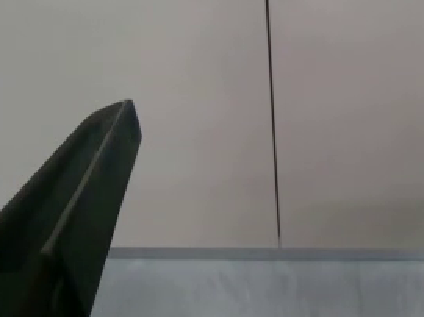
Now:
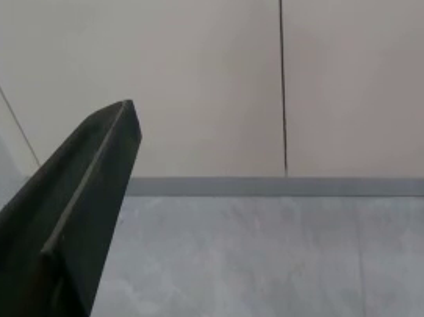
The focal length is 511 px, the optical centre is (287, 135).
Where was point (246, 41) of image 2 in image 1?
[230, 113]
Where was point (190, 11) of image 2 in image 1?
[161, 81]
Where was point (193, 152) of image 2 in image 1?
[172, 226]
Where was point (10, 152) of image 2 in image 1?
out of view
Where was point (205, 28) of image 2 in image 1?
[180, 100]
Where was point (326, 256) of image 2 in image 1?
out of view
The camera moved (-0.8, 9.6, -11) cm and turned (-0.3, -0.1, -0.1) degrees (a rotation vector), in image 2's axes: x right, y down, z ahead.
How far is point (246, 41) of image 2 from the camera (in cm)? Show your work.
Match in image 1: (230, 113)
Lens distortion: small
Corrected for the turn = (230, 113) rotated by (0.3, 0.1, 0.1) degrees = (231, 110)
Disparity in y = 110 - 41 = 69 px
Pixels from centre = 110 - 135 = -25 px
Depth = (focal length * move down - pixels from centre * move ahead) / disparity = (511 * 9.6 - (-25) * (-11)) / 69 = (4905.6 - 275) / 69 = 4630.6 / 69 = 67.1 cm
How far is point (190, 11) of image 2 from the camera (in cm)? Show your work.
Match in image 1: (161, 81)
Lens distortion: small
Corrected for the turn = (161, 81) rotated by (0.3, 0.1, 0.1) degrees = (162, 78)
Disparity in y = 78 - 11 = 67 px
Pixels from centre = 78 - 135 = -57 px
Depth = (focal length * move down - pixels from centre * move ahead) / disparity = (511 * 9.6 - (-57) * (-11)) / 67 = (4905.6 - 627) / 67 = 4278.6 / 67 = 63.9 cm
